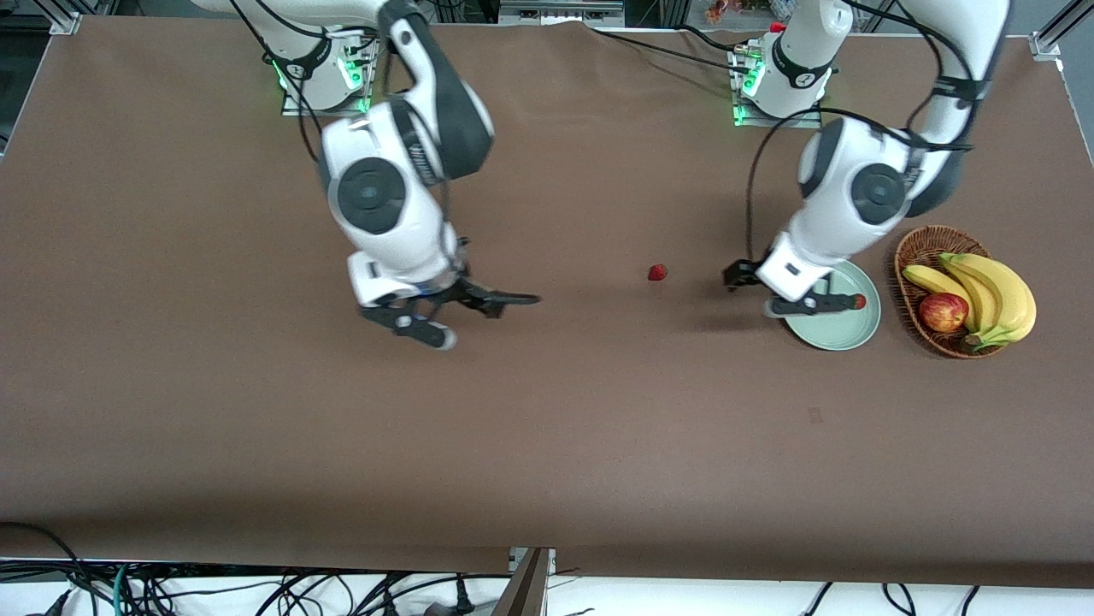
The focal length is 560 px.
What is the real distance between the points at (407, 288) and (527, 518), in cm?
54.3
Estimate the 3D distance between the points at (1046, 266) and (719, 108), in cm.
73.9
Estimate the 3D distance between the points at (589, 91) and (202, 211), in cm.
87.6
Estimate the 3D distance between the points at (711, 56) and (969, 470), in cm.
99.7
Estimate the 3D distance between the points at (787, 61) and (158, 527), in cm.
147.3
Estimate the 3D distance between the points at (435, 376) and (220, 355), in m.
0.42
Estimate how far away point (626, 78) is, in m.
1.27
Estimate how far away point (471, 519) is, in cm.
98.5
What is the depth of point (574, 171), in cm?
120.7
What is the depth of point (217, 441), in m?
1.02
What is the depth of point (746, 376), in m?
1.06
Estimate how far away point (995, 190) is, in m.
1.19
